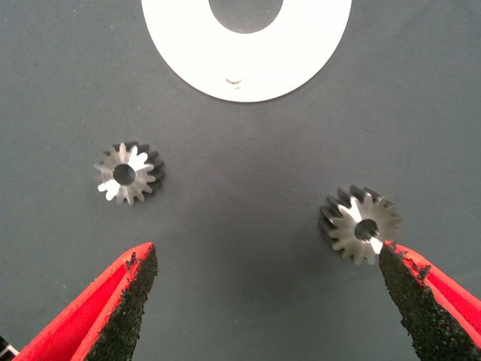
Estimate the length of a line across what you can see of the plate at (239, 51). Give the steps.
Actual span: about 11.9 cm
Endpoints: (158, 51), (334, 51)
Apparent span = 334 - 158 = 176 px
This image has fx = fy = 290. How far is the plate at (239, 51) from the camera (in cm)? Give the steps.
Depth = focal length * actual span / apparent span = 290 * 11.9 / 176 = 19.6 cm
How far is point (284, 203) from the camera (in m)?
0.22
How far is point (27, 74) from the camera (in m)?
0.20
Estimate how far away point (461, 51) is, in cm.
20.1
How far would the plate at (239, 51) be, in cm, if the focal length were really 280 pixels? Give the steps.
Depth = focal length * actual span / apparent span = 280 * 11.9 / 176 = 18.9 cm
